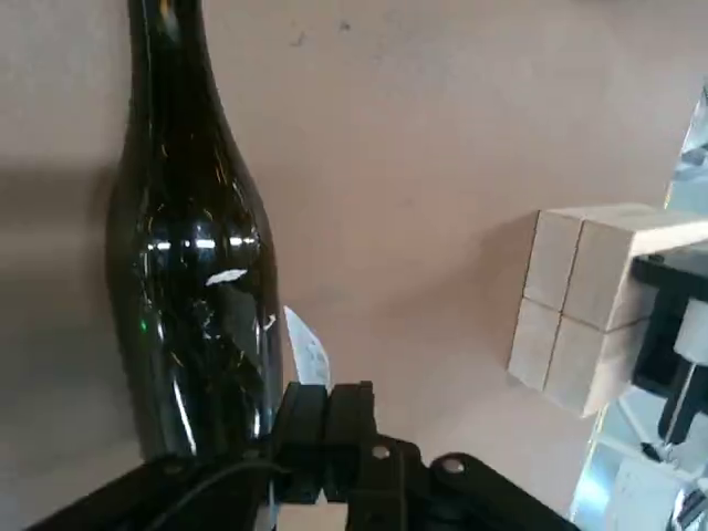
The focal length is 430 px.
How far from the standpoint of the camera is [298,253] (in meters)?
0.309

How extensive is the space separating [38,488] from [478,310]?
383mm

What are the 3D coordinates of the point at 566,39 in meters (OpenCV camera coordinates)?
(0.195, -0.215, 0.395)

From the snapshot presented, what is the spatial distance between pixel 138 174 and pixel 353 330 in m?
0.214

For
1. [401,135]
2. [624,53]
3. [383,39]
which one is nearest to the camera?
[383,39]

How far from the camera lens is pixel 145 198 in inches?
7.53

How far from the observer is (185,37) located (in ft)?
0.622

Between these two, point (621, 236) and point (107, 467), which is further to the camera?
point (621, 236)

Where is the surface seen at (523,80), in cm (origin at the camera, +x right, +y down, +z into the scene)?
(14.9, -17.0, 38.1)

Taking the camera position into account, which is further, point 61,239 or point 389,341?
point 389,341

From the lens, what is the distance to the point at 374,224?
0.338 meters

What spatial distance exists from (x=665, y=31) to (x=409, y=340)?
45.3cm

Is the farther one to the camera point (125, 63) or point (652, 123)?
point (652, 123)

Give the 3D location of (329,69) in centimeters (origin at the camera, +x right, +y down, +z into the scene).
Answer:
(-1.9, -13.2, 27.9)

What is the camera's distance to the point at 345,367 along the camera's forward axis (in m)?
0.367

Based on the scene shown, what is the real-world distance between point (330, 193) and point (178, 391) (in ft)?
0.545

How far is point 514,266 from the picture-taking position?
45.6cm

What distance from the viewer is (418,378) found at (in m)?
0.427

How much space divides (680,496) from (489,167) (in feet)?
8.100

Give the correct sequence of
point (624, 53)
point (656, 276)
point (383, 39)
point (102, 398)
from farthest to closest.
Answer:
point (624, 53) → point (656, 276) → point (383, 39) → point (102, 398)

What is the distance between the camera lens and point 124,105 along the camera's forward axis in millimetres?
224

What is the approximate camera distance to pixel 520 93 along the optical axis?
38.3cm

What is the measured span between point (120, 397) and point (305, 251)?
0.153 meters
